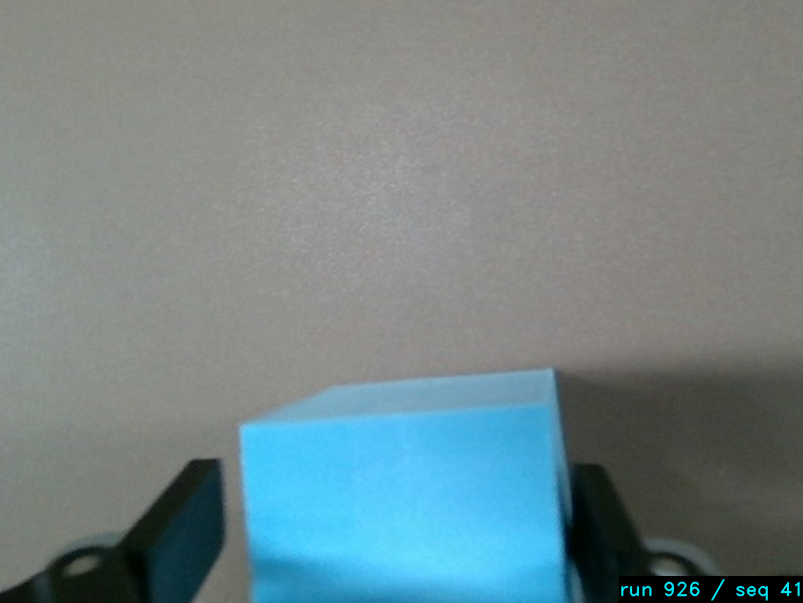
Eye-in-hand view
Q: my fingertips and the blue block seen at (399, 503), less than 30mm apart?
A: No
